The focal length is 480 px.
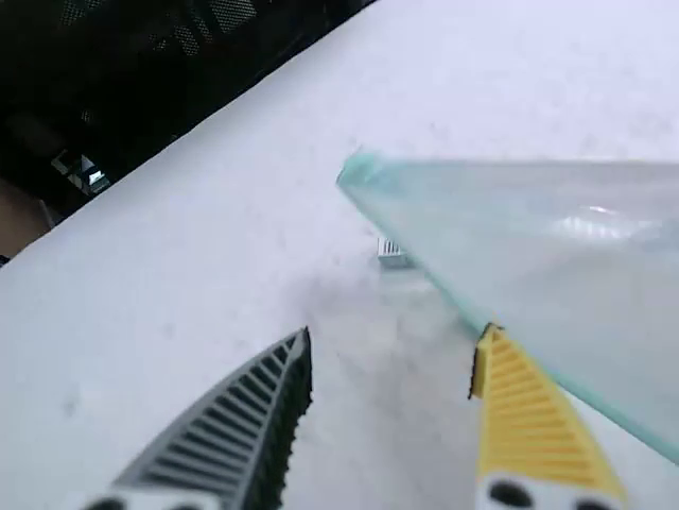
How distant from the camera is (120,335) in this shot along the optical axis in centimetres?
35.8

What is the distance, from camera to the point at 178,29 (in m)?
0.543

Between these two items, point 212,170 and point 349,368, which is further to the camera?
point 212,170

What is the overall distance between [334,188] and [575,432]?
29.6 centimetres

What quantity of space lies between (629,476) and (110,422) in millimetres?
296

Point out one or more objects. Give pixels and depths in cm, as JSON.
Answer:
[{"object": "pouch", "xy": [552, 255], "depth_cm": 27.1}]

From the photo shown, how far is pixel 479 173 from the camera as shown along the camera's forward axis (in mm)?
327

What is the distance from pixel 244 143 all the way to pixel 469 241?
243mm

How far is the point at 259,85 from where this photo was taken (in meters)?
0.491

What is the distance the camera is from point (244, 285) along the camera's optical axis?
343 mm

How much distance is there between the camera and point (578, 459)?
8.3 centimetres

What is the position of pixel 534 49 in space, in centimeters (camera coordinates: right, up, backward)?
(15.6, 16.5, -38.5)

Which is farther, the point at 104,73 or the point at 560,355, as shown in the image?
the point at 104,73

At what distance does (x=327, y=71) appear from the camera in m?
0.465

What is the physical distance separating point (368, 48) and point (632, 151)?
26.4 cm

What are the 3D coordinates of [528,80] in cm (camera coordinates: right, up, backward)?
(14.4, 13.3, -36.6)

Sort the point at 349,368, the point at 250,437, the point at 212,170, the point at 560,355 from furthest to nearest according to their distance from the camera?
the point at 212,170, the point at 349,368, the point at 560,355, the point at 250,437

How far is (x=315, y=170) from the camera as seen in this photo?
1.271 feet
